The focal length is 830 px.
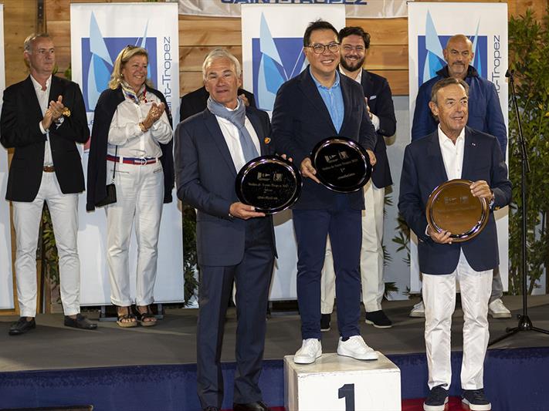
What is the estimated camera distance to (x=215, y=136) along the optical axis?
386 centimetres

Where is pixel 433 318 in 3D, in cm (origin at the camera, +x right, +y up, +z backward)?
(77, -54, -399)

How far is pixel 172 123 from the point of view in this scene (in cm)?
564

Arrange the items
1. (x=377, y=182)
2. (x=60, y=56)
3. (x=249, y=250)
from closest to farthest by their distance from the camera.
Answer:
(x=249, y=250), (x=377, y=182), (x=60, y=56)

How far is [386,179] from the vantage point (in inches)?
206

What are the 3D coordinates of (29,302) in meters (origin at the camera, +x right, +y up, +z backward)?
(-1.59, -0.63, -5.40)

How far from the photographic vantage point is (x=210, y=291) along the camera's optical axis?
3876 mm

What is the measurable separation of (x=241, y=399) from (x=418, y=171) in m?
1.40

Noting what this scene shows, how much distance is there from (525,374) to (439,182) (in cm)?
121

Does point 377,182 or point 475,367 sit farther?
point 377,182

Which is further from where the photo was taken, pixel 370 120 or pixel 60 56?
pixel 60 56

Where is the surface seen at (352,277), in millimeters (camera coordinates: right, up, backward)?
(380, -353, -4039)

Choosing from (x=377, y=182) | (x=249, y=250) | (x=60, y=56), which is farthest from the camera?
(x=60, y=56)

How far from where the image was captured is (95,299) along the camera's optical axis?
18.8 feet

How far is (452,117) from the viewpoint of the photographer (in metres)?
3.93

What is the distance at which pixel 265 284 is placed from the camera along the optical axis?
397cm

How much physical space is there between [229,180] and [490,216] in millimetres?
1284

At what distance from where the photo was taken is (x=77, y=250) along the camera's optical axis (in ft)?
18.6

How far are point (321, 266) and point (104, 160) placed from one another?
1.96 meters

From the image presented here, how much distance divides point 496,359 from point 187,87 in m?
3.24

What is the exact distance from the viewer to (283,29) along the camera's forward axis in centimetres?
573

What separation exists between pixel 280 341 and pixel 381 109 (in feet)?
5.20
